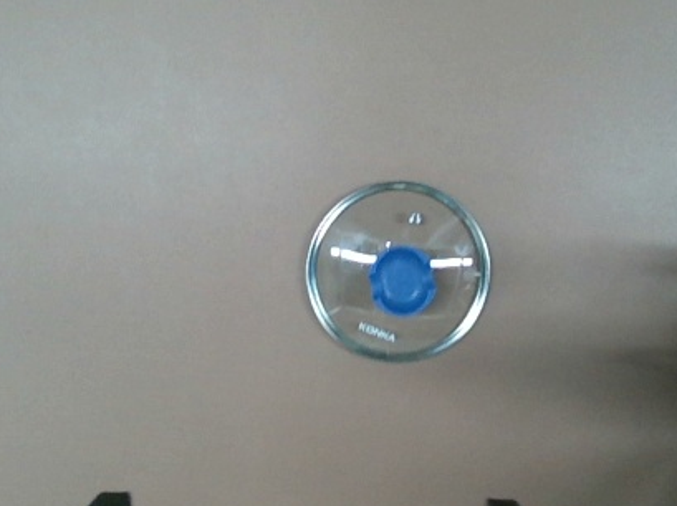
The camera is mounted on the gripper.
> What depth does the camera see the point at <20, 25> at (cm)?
59.1 centimeters
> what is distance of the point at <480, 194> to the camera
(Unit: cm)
60.5 centimeters
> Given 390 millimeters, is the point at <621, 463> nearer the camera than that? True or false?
false
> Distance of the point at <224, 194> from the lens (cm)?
60.6 centimeters
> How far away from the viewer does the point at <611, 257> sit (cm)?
61.1 centimeters
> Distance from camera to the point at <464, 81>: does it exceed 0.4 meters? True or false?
true
